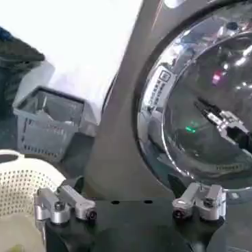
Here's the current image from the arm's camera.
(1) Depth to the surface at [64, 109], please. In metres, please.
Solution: Approx. 1.266 metres.
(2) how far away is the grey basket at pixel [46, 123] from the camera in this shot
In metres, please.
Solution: Approx. 0.894 metres.
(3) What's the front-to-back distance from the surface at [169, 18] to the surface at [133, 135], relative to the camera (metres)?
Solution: Approx. 0.113 metres.
